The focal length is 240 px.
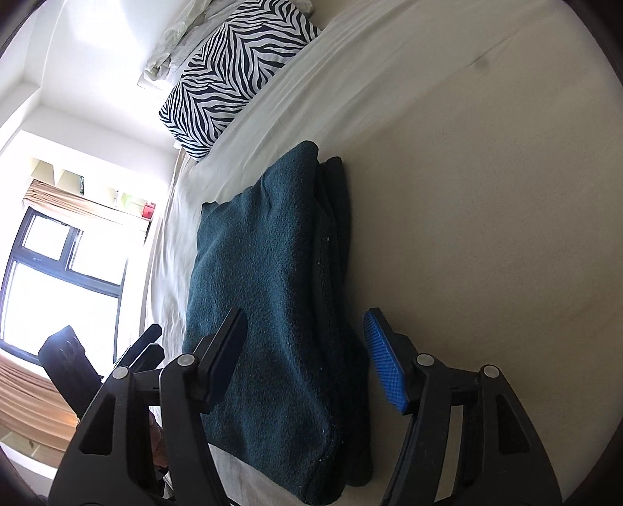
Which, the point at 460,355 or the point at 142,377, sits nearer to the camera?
the point at 142,377

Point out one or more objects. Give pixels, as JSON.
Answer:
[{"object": "window", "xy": [58, 280]}, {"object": "sweater", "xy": [273, 292]}]

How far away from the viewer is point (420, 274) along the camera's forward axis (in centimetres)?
13.6

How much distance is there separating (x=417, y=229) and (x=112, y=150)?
2.437m

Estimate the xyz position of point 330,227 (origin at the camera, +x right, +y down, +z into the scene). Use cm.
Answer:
(2.0, -1.5, 17.9)

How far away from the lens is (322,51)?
0.334 metres

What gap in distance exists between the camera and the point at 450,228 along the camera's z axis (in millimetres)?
128

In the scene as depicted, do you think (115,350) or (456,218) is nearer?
(456,218)

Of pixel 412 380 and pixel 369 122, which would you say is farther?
pixel 369 122

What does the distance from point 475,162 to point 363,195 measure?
0.094 m

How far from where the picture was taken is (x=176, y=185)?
3.302 ft

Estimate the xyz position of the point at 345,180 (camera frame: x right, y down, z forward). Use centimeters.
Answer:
(3.7, -6.0, 20.6)

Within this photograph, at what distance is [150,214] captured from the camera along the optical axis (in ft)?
7.252

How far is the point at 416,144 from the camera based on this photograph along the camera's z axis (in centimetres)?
16.0

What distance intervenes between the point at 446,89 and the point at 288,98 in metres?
0.296

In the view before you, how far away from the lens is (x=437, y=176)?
0.142 meters

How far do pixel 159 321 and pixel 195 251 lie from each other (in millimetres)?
292

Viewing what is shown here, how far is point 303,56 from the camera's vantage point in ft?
1.301
